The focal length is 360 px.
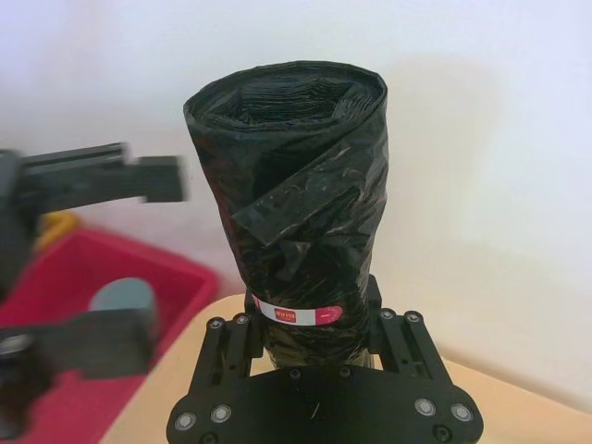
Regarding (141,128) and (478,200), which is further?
(141,128)

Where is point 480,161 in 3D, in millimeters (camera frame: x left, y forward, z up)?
(-97, 192, 32)

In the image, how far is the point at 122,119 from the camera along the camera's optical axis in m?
0.29

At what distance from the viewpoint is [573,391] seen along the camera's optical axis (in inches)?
10.78

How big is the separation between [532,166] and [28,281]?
1.380 ft

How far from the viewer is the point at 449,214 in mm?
220

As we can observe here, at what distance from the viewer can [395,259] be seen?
0.867 feet

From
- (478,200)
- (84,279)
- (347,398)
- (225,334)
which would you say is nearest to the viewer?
(347,398)

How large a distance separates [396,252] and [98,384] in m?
0.29

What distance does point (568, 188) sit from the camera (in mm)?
185

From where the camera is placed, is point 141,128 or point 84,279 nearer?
point 141,128

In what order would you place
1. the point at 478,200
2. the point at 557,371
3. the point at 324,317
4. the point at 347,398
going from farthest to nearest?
the point at 557,371, the point at 478,200, the point at 324,317, the point at 347,398

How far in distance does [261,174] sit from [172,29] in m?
0.19

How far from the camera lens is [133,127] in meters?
0.29

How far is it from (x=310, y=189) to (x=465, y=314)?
0.770 ft

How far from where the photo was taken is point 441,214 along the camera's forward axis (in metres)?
0.22

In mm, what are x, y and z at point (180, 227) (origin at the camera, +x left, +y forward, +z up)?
(112, 347, -5)

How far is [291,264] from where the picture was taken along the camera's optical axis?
10.3 centimetres

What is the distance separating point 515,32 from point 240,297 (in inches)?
10.72

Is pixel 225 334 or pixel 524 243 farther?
pixel 524 243

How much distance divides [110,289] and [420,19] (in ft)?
0.99

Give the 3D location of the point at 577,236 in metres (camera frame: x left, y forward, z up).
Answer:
(-0.155, 0.199, -0.008)

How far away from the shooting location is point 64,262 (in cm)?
37.8
